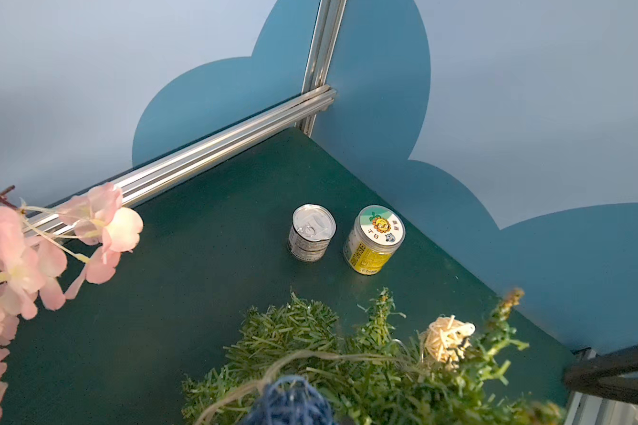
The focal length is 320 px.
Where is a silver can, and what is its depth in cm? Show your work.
Location: (311, 236)
Edge pixels: (307, 261), (317, 205)
Size in the image = √((317 - 307)² + (261 - 205)²) = 57 px
Real size ≈ 9.2 cm
Depth = focal length × real size / size in the image = 320 × 9.2 / 57 = 51.6 cm
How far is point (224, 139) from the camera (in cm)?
58.1
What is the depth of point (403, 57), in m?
0.542
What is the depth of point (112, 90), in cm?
41.4
